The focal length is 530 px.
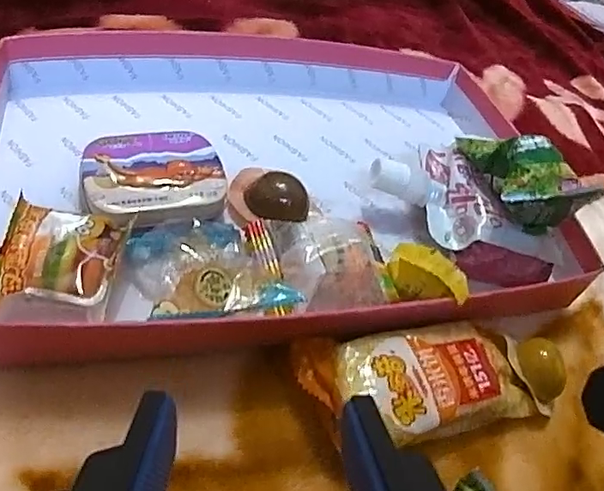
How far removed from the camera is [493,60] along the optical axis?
1.550 ft

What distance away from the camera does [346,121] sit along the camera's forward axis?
0.298 meters

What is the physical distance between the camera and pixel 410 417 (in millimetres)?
163

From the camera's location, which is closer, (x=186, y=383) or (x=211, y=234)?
(x=186, y=383)

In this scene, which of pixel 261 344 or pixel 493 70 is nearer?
pixel 261 344

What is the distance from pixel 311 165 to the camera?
26.1cm

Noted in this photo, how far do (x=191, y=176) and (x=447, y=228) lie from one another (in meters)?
0.114

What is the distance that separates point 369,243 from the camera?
0.678 feet

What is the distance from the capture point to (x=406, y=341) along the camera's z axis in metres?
0.183

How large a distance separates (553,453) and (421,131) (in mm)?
200

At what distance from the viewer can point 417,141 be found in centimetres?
30.5

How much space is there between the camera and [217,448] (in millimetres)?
161

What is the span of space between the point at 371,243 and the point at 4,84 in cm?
19.8

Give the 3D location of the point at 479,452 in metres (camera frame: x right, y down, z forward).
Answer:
(0.070, 0.079, 0.185)

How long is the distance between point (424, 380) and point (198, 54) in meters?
0.207

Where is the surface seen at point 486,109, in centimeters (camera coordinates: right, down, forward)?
(11.7, -8.6, 31.0)

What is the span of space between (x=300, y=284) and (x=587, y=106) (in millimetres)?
426

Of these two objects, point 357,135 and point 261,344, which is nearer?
point 261,344

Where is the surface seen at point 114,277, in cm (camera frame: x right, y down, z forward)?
(-6.2, 1.0, 16.6)

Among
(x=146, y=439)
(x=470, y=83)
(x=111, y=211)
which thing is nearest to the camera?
(x=146, y=439)

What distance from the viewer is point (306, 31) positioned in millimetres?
375

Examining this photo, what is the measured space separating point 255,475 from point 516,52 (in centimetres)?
53.4

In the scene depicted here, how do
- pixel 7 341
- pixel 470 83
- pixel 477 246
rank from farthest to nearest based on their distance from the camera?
1. pixel 470 83
2. pixel 477 246
3. pixel 7 341
